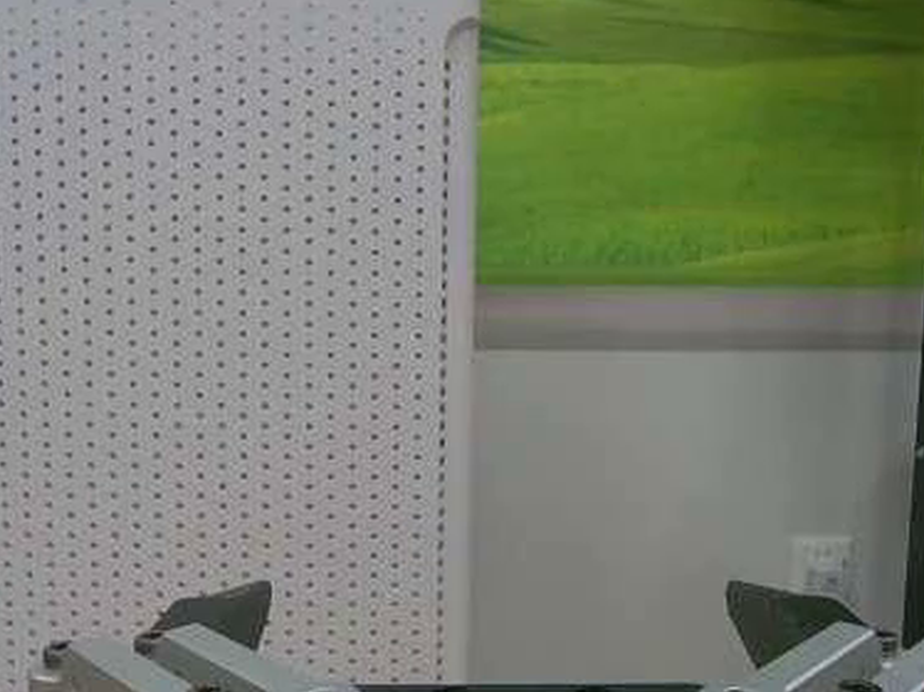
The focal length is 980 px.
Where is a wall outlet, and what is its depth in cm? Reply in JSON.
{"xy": [823, 559], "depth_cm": 132.7}
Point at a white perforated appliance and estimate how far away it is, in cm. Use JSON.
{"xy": [114, 184], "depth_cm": 73.5}
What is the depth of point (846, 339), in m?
1.302
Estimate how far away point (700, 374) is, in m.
1.300
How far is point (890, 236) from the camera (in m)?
1.287
